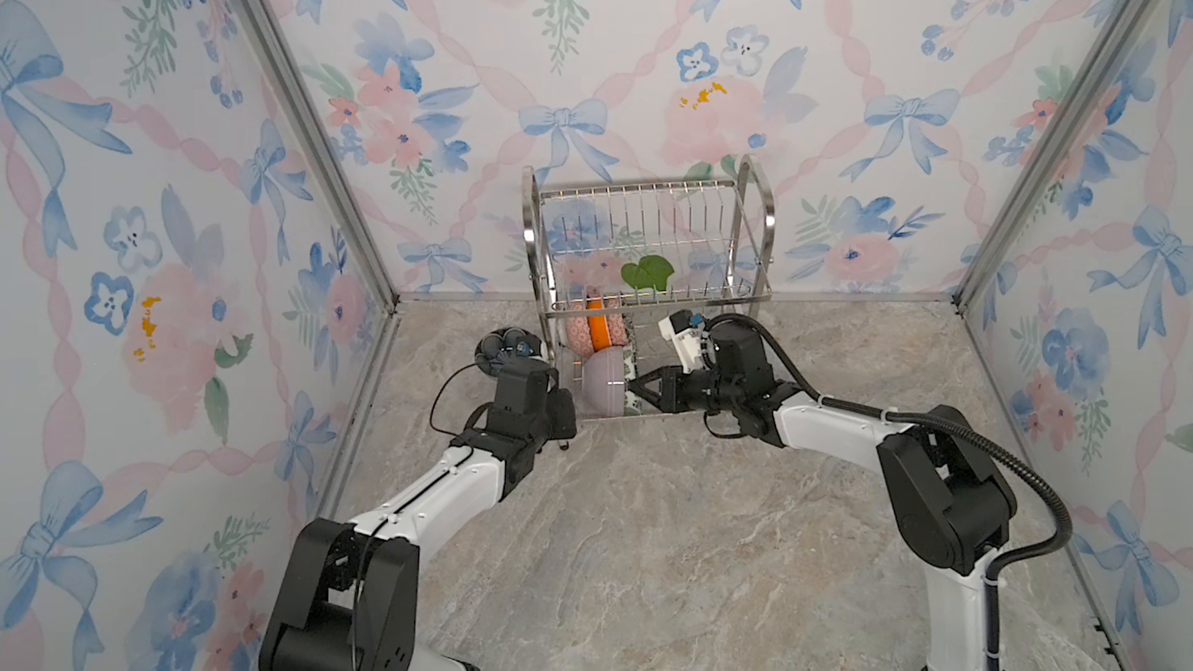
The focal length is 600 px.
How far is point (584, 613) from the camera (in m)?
0.845
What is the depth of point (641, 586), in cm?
86.9
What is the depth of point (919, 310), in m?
1.218
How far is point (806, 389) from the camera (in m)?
0.707
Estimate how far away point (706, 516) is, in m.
0.942
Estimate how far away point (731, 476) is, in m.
0.978
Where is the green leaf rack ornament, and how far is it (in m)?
(653, 272), 0.885 m
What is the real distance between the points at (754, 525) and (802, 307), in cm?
48.9
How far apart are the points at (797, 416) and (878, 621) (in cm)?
36.1
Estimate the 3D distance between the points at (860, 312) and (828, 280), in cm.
9.3
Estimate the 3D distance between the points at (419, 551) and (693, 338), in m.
0.512
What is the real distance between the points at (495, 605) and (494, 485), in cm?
31.7
